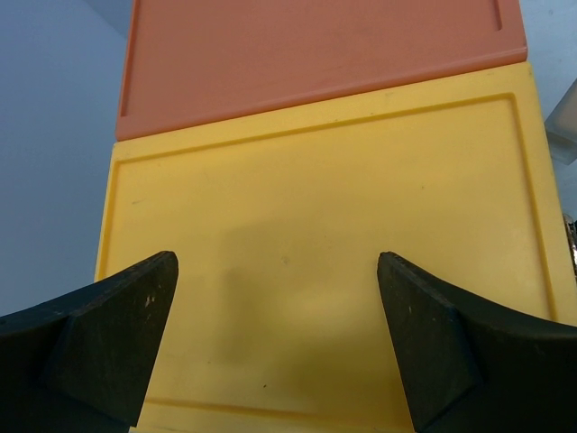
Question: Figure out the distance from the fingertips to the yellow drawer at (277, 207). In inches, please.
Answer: 1.5 in

